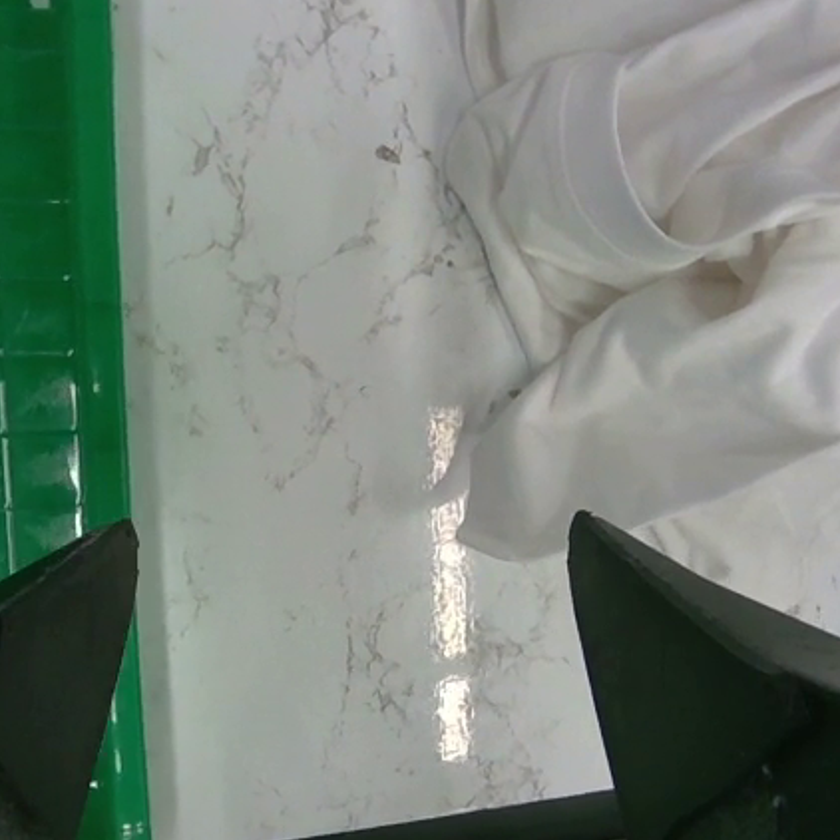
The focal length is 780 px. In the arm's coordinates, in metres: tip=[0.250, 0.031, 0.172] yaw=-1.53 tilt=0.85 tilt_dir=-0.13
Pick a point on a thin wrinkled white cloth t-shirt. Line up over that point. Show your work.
Thin wrinkled white cloth t-shirt: at (715, 156)
Where the gripper would land: (275, 466)
Offset right in the picture ≈ 0.129 m
Offset up in the picture ≈ 0.101 m
Picture right, in the arm's axes = (cos(yaw), sin(yaw)) = (cos(-1.53), sin(-1.53)) = (0.041, -0.999)
Picture up, in the arm's axes = (-sin(yaw), cos(yaw)) = (0.999, 0.041)
Move = offset right * picture right + offset up * picture up = 0.129 * (0.041, -0.999) + 0.101 * (0.999, 0.041) = (0.106, -0.125) m
Target = tip + move = (0.250, 0.031) + (0.106, -0.125) = (0.356, -0.094) m
Distance to move = sqrt(0.106^2 + (-0.125)^2) = 0.164 m
Lined up to begin with (within 0.02 m)? 0.164 >= 0.02, so no
